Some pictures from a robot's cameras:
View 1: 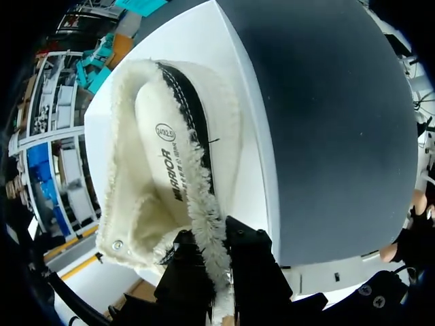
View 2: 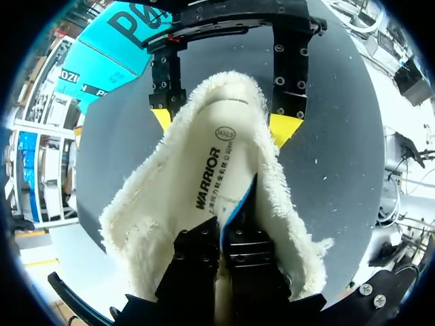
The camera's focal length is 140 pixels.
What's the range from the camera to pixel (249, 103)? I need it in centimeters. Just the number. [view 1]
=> 19.5
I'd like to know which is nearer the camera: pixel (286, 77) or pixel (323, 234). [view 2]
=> pixel (286, 77)
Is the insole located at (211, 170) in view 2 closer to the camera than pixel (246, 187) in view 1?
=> yes
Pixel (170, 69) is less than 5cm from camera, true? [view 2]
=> no
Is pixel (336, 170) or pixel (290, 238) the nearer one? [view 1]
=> pixel (336, 170)
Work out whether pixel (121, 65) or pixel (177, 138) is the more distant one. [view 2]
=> pixel (121, 65)
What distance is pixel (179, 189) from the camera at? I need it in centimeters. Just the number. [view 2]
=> 9.6
